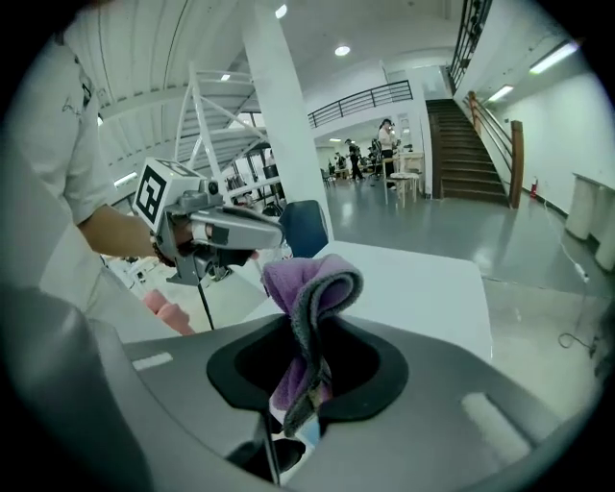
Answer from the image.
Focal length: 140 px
1. From the camera's point of view, is the spot at pixel (178, 297) or the spot at pixel (316, 199) farther away?
the spot at pixel (178, 297)
2. Tell me: the spot at pixel (436, 207) or the spot at pixel (318, 185), which is nearer the camera?
the spot at pixel (318, 185)
3. So how far away from us is the spot at pixel (438, 299) in this picture?
11.6 inches
4. Tell me whether the spot at pixel (435, 288) is closer to the camera than the spot at pixel (191, 248).
no
